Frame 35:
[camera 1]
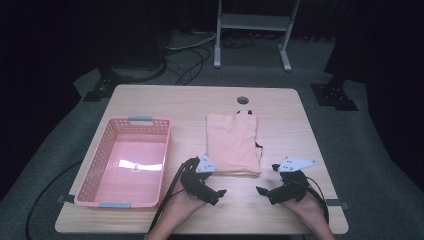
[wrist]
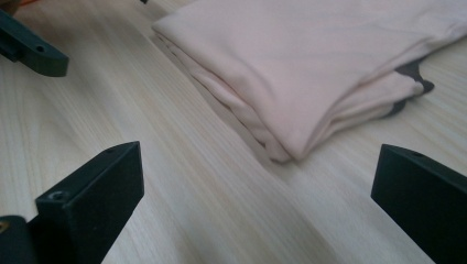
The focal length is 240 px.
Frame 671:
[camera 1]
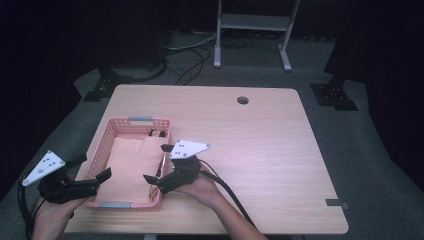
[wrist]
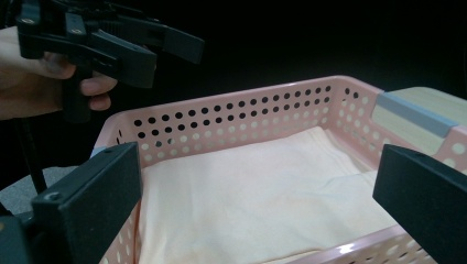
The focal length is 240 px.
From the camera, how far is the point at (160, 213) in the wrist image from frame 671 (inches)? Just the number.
9.1
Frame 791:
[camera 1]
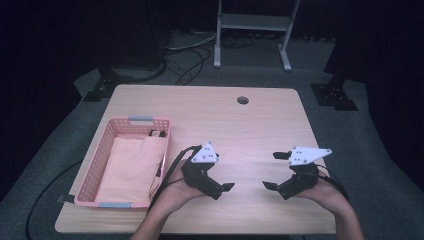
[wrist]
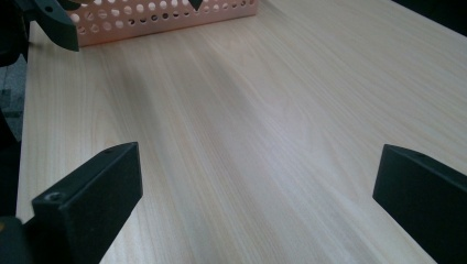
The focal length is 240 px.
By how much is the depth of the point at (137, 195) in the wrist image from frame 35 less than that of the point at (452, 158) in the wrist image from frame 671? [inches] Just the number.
4.8
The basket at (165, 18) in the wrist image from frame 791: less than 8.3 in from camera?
No.
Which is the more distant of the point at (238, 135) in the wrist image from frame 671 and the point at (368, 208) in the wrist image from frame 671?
point at (238, 135) in the wrist image from frame 671
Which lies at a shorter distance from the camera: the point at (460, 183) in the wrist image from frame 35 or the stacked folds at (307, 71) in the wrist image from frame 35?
point at (460, 183) in the wrist image from frame 35
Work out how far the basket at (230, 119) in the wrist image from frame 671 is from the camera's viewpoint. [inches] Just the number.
12.3
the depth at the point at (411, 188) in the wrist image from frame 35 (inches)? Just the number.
2.8
